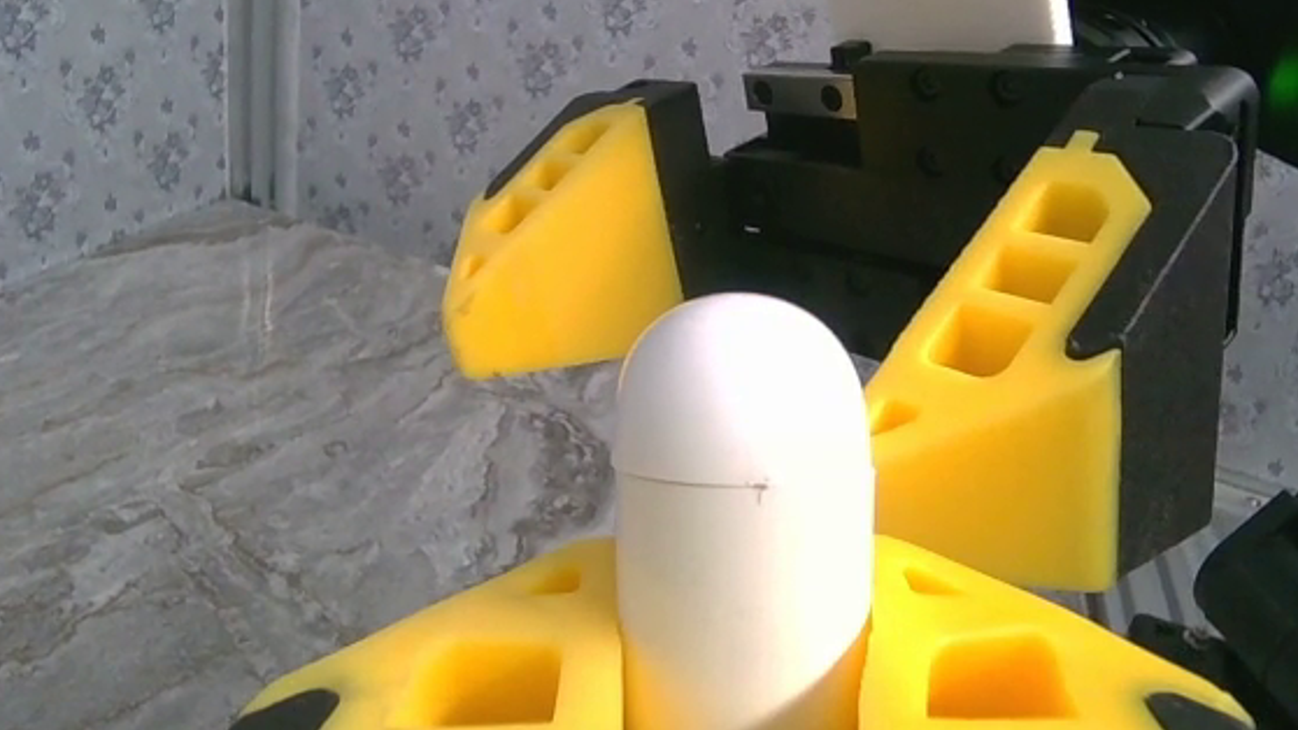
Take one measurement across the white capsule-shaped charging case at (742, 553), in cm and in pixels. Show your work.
Actual size ≈ 2.0 cm
Opposite edges: (617, 553), (871, 553)
Apparent size = 871 − 617 = 254 px
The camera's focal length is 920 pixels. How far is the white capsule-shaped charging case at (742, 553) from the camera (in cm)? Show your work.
Depth = focal length × actual size ÷ apparent size = 920 × 2.0 ÷ 254 = 7.2 cm
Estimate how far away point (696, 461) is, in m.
0.067
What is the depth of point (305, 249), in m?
0.715
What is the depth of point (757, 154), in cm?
20.7
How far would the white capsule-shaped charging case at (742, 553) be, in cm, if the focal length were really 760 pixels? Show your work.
Depth = focal length × actual size ÷ apparent size = 760 × 2.0 ÷ 254 = 6.0 cm
